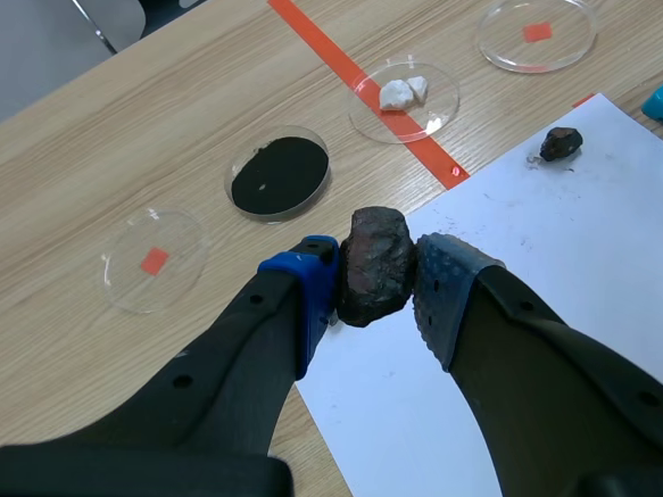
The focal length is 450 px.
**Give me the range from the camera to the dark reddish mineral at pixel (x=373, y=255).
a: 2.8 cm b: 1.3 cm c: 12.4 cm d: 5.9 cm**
c

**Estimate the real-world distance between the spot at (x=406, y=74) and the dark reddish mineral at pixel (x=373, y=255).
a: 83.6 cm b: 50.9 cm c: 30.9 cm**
c

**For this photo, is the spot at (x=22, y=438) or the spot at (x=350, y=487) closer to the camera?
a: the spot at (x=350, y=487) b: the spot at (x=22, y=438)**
a

